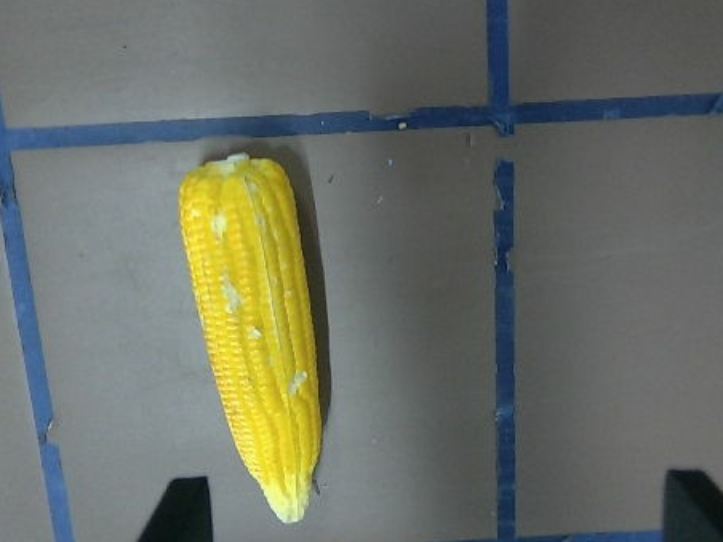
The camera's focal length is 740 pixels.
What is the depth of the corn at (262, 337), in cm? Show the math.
Actual span ≈ 4.7 cm
Edges: (209, 346), (313, 330)
Span in pixels = √((313 - 209)² + (346 - 330)²) = 105 px
Distance = focal length · actual span / span in pixels = 740 · 4.7 / 105 = 33.1 cm
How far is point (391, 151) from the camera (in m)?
0.353
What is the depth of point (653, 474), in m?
0.404
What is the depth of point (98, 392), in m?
0.381
